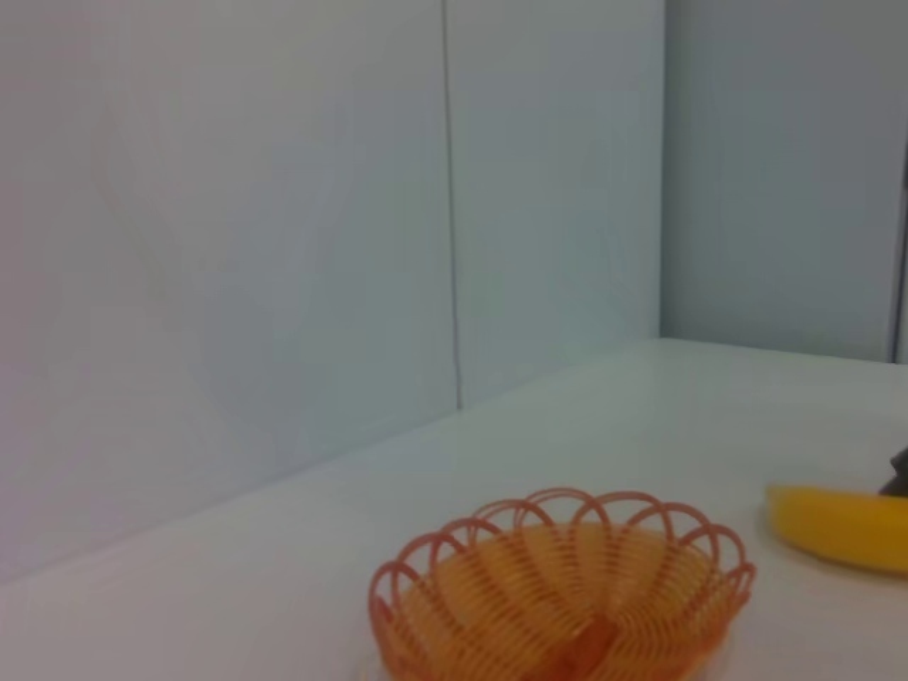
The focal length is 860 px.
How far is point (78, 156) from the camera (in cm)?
45.5
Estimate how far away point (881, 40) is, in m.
0.801
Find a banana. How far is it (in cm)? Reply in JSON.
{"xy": [840, 527], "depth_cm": 44.2}
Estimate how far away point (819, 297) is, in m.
0.883
